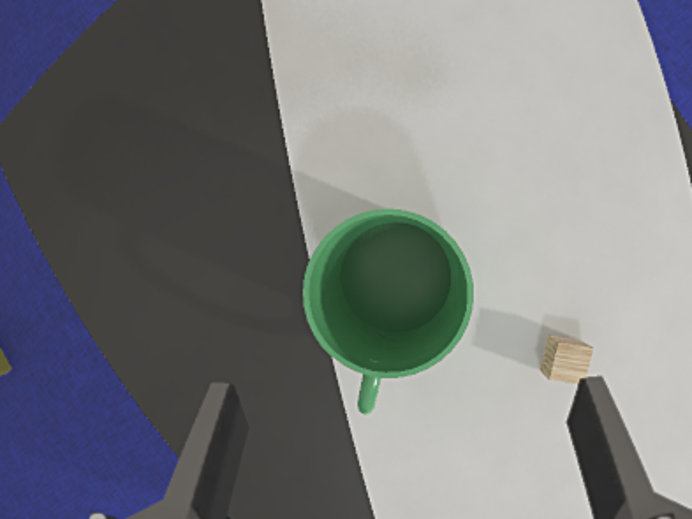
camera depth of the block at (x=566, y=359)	31 centimeters
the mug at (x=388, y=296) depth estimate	35 centimeters
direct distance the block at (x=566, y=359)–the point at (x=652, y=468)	15 centimeters
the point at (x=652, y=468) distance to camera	33 centimeters
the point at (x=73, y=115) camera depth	39 centimeters
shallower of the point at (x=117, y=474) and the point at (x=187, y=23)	the point at (x=187, y=23)
